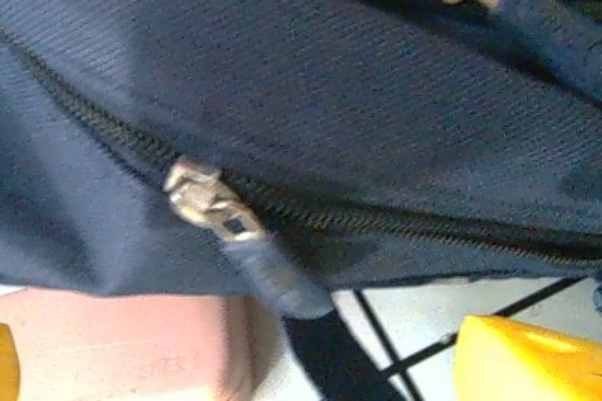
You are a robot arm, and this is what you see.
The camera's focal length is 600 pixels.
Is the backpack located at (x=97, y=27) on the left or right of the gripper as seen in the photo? left
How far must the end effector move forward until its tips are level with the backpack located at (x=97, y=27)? 2.6 cm
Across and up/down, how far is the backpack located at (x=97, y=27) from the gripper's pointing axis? left by 2.2 cm; up by 4.4 cm
